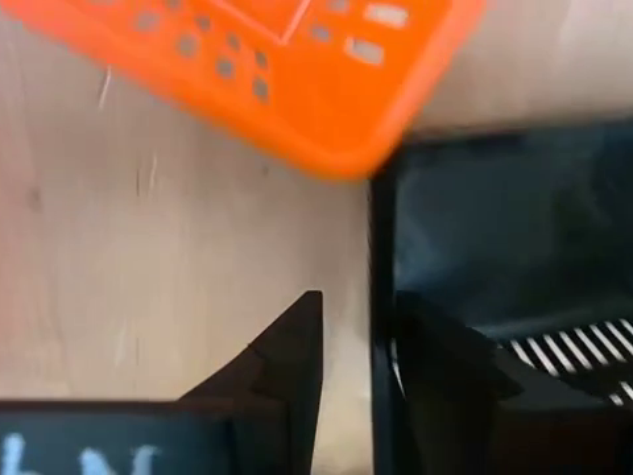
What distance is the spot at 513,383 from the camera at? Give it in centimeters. 6.0 cm.
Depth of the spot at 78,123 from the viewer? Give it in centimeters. 10.6 cm.
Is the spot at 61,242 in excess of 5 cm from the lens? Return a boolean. True
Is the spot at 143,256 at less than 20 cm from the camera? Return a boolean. True
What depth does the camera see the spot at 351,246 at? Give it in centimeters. 13.6 cm.
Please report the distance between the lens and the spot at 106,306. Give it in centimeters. 12.9 cm.
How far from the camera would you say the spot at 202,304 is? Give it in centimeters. 13.5 cm.
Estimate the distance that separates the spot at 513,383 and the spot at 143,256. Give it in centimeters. 10.3 cm.
